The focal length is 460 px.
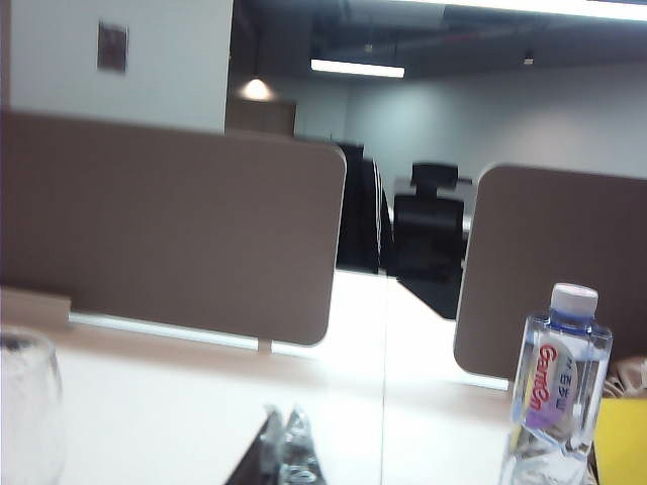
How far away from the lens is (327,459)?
50.1 centimetres

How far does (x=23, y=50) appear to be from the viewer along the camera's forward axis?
1988mm

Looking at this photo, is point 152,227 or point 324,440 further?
point 152,227

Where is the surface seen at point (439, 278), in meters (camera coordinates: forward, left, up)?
(2.817, -0.674, -0.229)

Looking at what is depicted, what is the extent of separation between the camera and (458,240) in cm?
282.2

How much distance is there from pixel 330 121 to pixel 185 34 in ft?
11.094

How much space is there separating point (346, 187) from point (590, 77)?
3853 millimetres

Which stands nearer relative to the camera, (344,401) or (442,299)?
(344,401)

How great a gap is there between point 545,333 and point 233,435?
355 millimetres

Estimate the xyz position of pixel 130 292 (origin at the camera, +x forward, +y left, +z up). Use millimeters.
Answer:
(768, 330, -86)

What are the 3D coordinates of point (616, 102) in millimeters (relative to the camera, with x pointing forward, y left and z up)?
(4941, -3072, 1485)

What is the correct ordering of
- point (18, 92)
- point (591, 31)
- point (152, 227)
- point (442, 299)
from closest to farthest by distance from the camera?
point (152, 227)
point (442, 299)
point (18, 92)
point (591, 31)

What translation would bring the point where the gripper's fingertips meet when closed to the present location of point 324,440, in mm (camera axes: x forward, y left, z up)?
(440, -3, -194)

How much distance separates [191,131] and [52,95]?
179.2cm

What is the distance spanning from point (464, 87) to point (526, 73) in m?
0.677

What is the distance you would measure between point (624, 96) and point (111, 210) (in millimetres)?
5641

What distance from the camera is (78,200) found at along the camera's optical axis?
755 millimetres

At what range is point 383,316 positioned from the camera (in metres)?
1.045

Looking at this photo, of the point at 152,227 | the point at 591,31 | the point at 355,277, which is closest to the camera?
the point at 152,227

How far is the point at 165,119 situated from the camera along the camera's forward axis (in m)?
2.414

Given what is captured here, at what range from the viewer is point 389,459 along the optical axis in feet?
1.684

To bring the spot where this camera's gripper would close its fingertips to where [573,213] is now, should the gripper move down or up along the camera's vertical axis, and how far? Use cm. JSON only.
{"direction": "up", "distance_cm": 7.7}

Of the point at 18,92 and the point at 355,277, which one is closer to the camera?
the point at 355,277

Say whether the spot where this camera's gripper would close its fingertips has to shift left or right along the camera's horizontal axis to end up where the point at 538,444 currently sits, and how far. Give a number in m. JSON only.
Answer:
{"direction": "right", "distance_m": 0.177}

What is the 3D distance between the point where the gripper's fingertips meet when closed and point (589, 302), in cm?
33.6

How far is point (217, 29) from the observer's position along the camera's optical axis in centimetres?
247.8

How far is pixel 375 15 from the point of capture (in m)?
5.412
